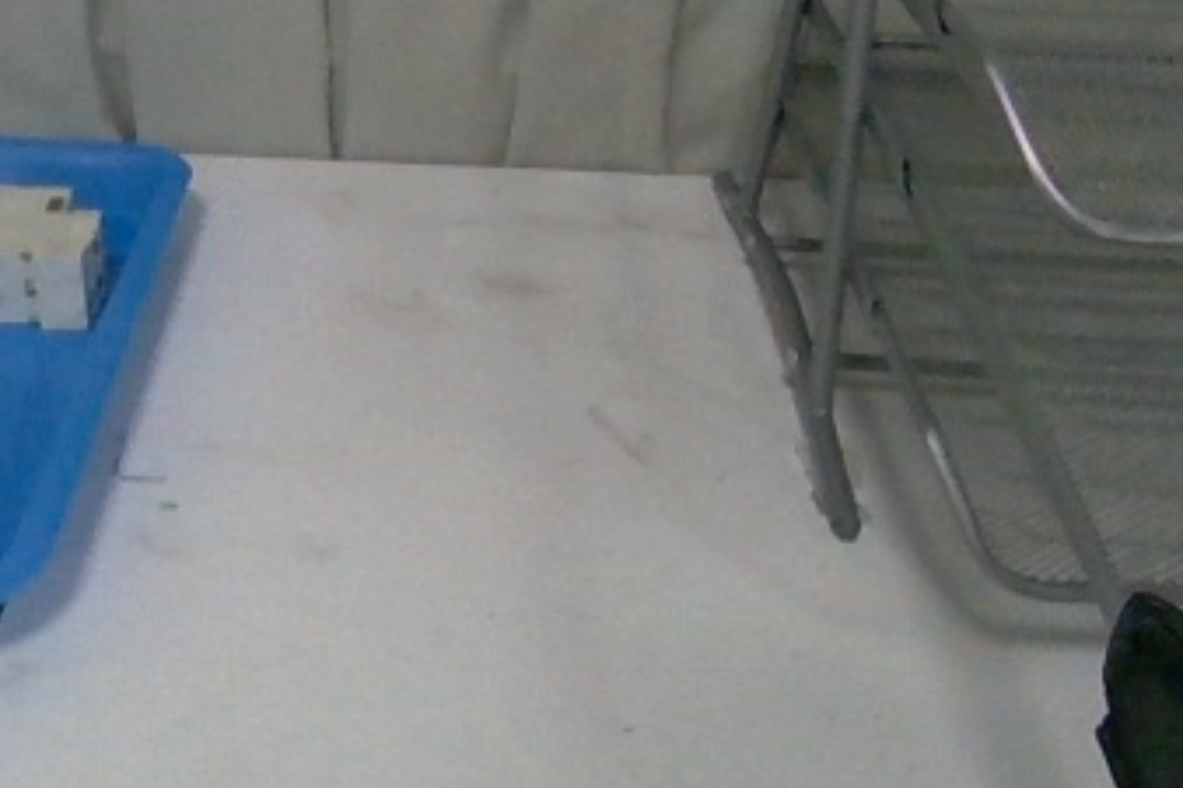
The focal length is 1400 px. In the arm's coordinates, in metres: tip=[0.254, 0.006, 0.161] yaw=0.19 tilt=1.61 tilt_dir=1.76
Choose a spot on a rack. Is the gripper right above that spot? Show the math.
Rack: at (1041, 162)
Spot straight below the gripper: below the image
Error right in the image ≈ 0.169 m
Error up in the image ≈ 0.268 m
Image right, in the arm's axes = (cos(yaw), sin(yaw)) = (cos(0.19), sin(0.19)) = (0.982, 0.189)
Image up, in the arm's axes = (-sin(yaw), cos(yaw)) = (-0.189, 0.982)
Move = error right × image right + error up × image up = 0.169 × (0.982, 0.189) + 0.268 × (-0.189, 0.982) = (0.115, 0.295) m
New position = tip + move = (0.254, 0.006) + (0.115, 0.295) = (0.369, 0.301) m
Distance to move = √(0.115² + 0.295²) = 0.317 m
Lined up (within 0.02 m)? 0.317 ≥ 0.02, so no
